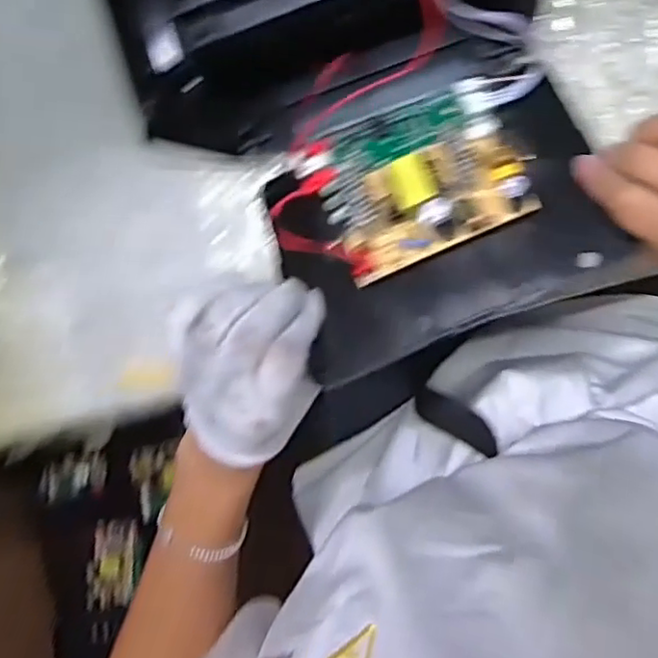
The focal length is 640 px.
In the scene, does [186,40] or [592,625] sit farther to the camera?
[186,40]

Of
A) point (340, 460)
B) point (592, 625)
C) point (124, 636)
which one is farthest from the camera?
point (340, 460)

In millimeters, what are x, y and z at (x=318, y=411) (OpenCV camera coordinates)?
(-3, 69, 644)

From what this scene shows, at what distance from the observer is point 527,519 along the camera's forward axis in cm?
33.1

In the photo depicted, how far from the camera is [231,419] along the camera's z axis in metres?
0.349

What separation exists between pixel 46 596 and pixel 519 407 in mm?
863

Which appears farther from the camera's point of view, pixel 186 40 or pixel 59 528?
pixel 59 528

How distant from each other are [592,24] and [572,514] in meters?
0.278

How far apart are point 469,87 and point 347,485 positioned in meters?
0.363

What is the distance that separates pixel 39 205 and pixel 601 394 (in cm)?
42.0

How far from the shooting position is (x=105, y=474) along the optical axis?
1080 mm

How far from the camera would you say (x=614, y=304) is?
0.553 m

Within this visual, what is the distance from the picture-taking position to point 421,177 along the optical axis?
0.327 meters

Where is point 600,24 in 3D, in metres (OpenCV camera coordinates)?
(0.169, -0.188, 0.349)

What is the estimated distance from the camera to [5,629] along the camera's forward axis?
3.461ft

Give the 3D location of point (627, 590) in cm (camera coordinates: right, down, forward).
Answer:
(11.7, 9.6, 26.1)

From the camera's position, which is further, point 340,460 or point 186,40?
point 340,460

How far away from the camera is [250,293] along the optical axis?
345 mm

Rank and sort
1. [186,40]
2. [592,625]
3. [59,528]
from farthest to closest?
[59,528] > [186,40] > [592,625]

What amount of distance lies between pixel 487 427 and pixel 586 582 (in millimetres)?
197

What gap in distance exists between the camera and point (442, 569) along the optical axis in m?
0.322

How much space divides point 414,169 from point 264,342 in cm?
11.7

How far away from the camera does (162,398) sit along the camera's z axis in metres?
0.474
